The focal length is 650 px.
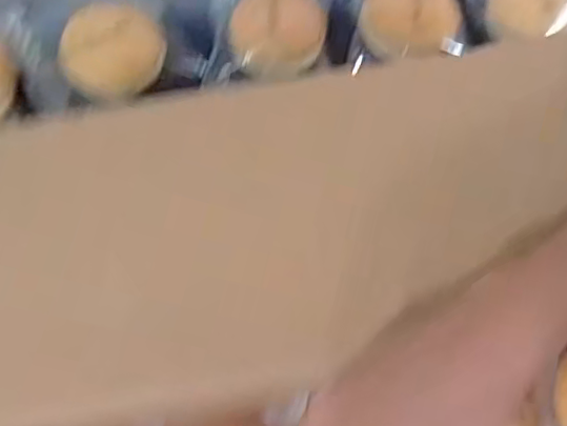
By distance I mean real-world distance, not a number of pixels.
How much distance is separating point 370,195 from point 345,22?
330 millimetres

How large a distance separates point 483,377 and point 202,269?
0.649 ft

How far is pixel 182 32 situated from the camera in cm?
71.6

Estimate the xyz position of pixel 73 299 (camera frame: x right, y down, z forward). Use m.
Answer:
(-0.111, 0.048, 0.386)

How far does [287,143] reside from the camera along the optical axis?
1.313 ft

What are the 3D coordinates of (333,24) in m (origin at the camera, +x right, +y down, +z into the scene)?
(0.054, -0.193, 0.670)

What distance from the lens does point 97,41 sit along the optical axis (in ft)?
2.227

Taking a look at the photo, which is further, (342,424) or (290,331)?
(290,331)

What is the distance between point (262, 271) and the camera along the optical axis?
40.0 cm

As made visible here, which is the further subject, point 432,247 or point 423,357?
point 432,247

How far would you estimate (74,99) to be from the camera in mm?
695

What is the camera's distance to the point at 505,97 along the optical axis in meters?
0.398

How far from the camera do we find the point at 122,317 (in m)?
0.389

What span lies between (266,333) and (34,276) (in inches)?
5.08

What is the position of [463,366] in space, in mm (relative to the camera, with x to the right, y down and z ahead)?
(74, 63, 256)

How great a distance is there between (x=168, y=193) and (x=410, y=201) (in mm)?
144

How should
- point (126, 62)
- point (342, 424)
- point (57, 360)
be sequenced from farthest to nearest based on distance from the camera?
1. point (126, 62)
2. point (57, 360)
3. point (342, 424)

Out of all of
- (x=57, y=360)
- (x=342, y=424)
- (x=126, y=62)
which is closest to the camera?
(x=342, y=424)

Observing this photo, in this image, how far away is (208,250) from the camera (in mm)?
403

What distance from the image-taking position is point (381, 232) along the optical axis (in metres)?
0.396

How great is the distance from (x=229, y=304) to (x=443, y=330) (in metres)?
0.162

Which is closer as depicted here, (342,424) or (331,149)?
(342,424)
